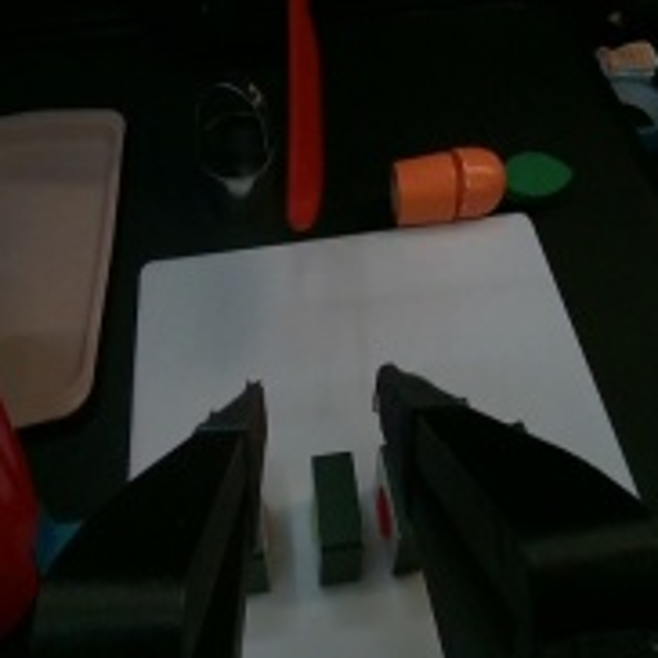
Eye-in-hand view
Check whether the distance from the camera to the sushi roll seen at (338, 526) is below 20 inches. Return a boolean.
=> true
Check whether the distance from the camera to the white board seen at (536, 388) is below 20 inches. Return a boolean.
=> true
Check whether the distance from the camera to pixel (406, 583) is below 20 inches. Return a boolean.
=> true
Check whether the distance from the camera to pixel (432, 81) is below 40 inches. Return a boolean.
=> true
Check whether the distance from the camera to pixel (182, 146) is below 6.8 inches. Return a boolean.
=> false
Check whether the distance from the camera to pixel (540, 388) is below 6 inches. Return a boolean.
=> false
